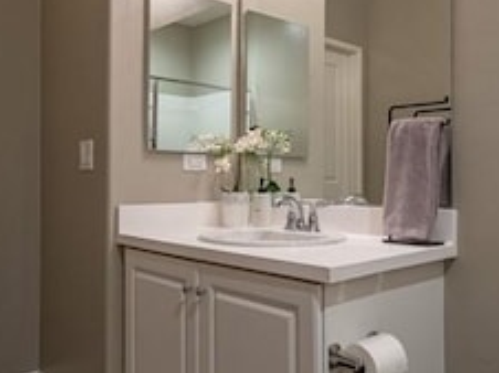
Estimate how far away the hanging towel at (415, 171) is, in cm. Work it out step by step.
Opposite edges: (417, 116), (413, 243)
True span ≈ 36.0 cm
Span in pixels = sqrt((417 - 413)^2 + (243 - 116)^2) = 127 px
Focal length ≈ 510 px
Depth = focal length * true span / span in pixels = 510 * 36.0 / 127 = 144.6 cm
